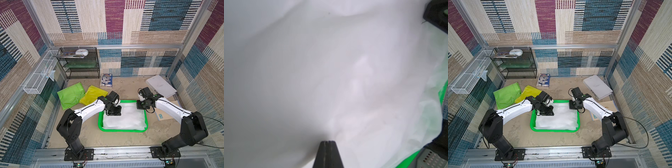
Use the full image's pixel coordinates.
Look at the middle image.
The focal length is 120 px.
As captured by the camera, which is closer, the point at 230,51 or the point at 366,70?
the point at 230,51

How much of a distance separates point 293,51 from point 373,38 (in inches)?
2.40

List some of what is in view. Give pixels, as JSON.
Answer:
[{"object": "raincoat", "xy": [292, 68]}]

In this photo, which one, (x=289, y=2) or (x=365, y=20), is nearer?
(x=289, y=2)

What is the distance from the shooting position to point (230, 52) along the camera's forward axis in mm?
59

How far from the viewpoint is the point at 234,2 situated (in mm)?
53

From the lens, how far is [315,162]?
0.071 metres

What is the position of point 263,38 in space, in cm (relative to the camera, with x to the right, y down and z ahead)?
(-4.0, -2.3, 6.2)

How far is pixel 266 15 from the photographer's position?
6.0cm

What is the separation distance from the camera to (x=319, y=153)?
3.04 inches

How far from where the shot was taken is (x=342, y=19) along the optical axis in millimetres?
78

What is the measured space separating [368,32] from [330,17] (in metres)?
0.032

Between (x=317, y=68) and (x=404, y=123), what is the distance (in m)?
0.137

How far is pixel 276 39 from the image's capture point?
64 millimetres

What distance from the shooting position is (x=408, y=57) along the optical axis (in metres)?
0.128

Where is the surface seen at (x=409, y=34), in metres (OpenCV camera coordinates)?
(0.071, -0.045, 0.117)

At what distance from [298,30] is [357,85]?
57 millimetres

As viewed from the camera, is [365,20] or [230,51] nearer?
[230,51]
